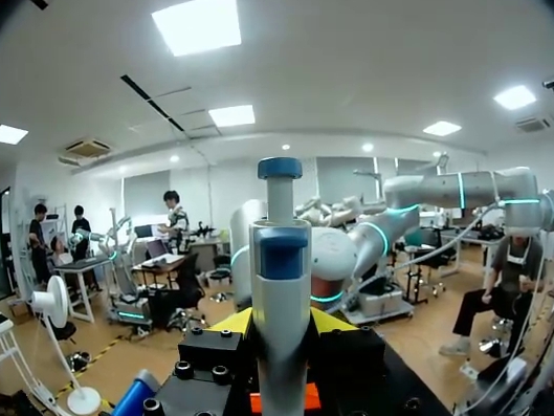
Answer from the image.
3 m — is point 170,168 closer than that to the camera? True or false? false
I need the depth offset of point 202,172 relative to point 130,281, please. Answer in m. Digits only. 2.97
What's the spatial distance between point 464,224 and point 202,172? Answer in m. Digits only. 6.67
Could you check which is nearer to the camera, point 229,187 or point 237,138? point 237,138
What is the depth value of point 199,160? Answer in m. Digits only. 4.80
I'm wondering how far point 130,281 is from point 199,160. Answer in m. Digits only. 3.22
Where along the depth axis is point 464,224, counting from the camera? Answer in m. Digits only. 4.04
